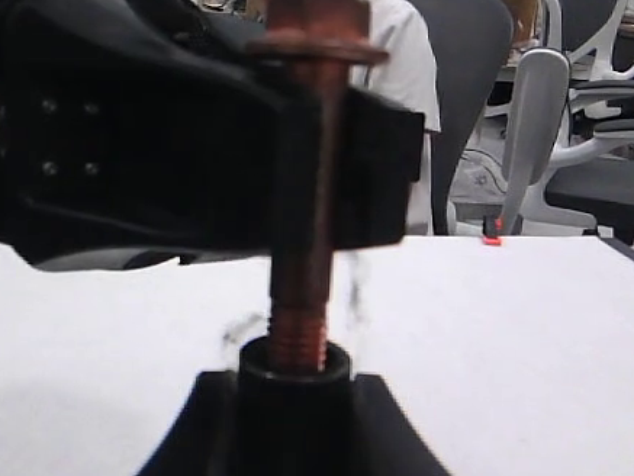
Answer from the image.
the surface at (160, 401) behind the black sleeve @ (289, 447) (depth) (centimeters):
30.2
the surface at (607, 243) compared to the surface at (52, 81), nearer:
surface at (52, 81)
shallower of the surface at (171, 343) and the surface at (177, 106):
surface at (177, 106)
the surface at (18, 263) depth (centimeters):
55.2
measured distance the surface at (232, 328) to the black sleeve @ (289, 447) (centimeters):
39.2
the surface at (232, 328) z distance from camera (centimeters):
49.2
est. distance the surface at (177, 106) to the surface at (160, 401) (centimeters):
32.4
